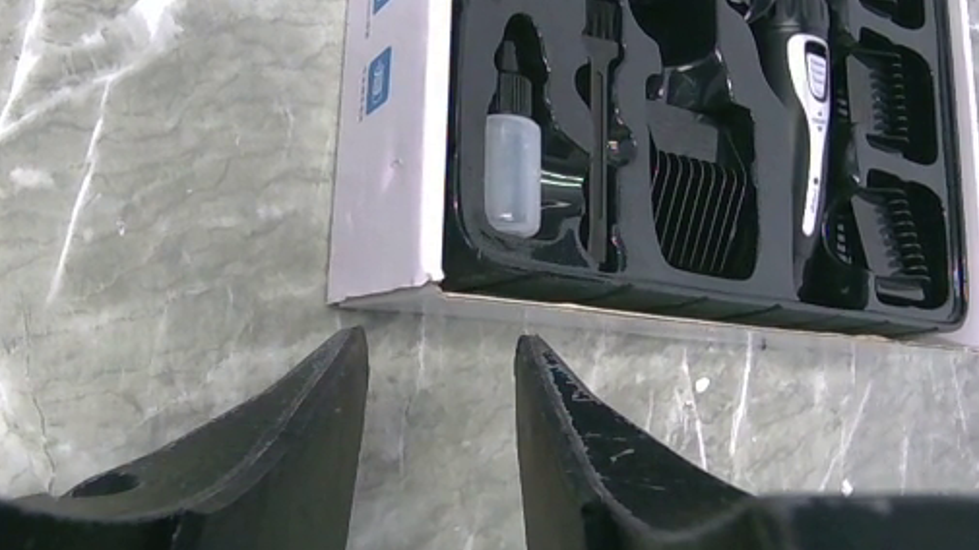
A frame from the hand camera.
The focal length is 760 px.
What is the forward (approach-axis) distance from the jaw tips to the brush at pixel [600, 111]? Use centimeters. 9.2 cm
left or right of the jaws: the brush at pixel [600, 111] right
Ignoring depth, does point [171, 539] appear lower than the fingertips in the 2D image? yes
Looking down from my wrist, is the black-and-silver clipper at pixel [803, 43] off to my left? no
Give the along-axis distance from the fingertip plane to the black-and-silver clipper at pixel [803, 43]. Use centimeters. 16.4 cm
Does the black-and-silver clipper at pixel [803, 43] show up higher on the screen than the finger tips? yes
